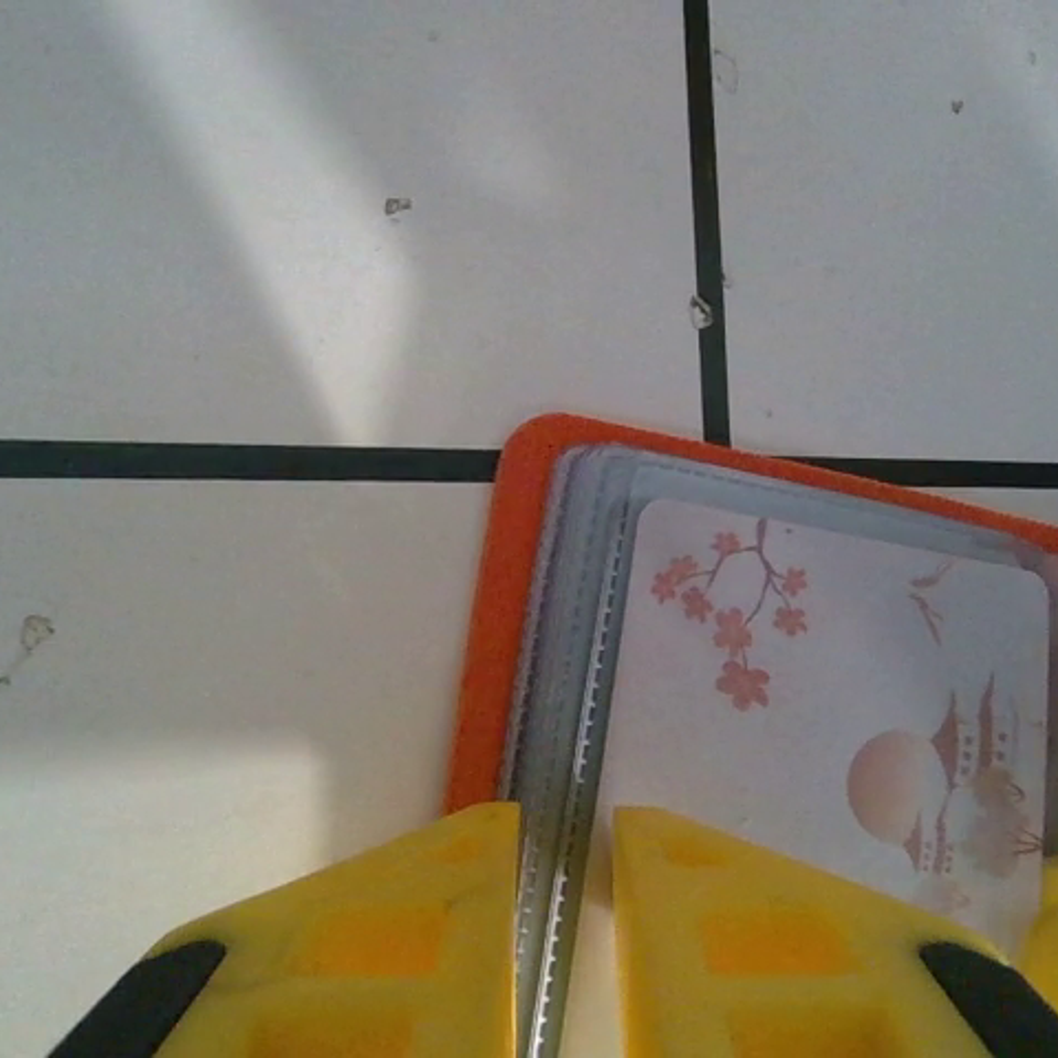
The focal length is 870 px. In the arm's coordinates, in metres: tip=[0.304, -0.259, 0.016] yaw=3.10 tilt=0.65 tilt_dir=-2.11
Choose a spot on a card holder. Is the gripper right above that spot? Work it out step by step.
Card holder: at (488, 662)
Spot straight below the gripper: (559, 846)
Offset right in the picture ≈ -0.006 m
Offset up in the picture ≈ 0.020 m
Picture right, in the arm's axes = (cos(yaw), sin(yaw)) = (cos(3.10), sin(3.10)) = (-0.999, 0.042)
Picture up, in the arm's axes = (-sin(yaw), cos(yaw)) = (-0.042, -0.999)
Move = offset right × picture right + offset up × picture up = -0.006 × (-0.999, 0.042) + 0.020 × (-0.042, -0.999) = (0.005, -0.020) m
Target = tip + move = (0.304, -0.259) + (0.005, -0.020) = (0.309, -0.279) m
Distance to move = √(0.005² + (-0.020)²) = 0.021 m
Lined up (within 0.02 m)? 0.021 ≥ 0.02, so no
